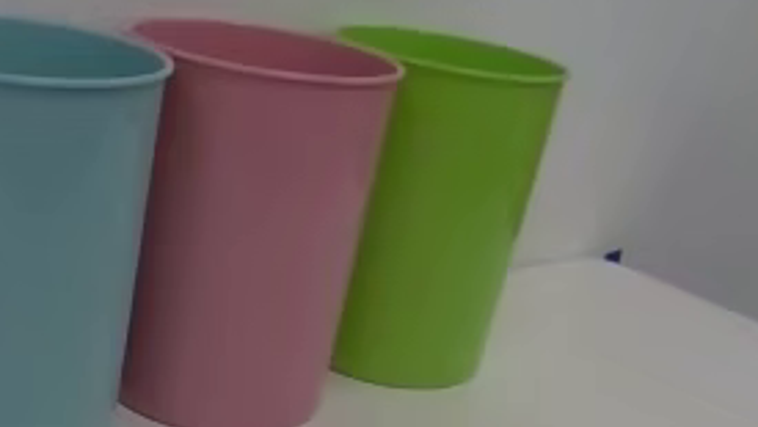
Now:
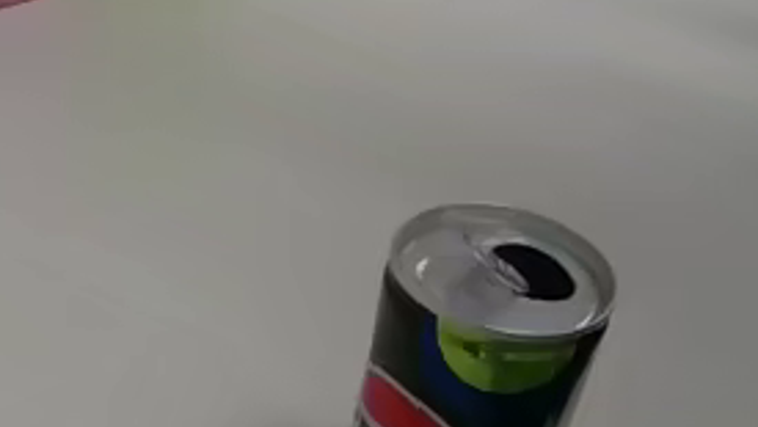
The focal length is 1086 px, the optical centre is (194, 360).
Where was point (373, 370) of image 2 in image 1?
out of view
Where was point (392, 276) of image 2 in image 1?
out of view
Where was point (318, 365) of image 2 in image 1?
out of view
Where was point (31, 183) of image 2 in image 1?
out of view
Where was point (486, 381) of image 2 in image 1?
out of view
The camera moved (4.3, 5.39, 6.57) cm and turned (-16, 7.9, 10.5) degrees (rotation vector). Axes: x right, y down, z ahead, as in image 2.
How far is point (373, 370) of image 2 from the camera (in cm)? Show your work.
Match in image 1: out of view, so can't triangulate
Depth by eye ≈ 26.3 cm
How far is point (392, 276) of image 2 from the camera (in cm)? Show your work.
Match in image 1: out of view, so can't triangulate
Depth by eye ≈ 24.8 cm
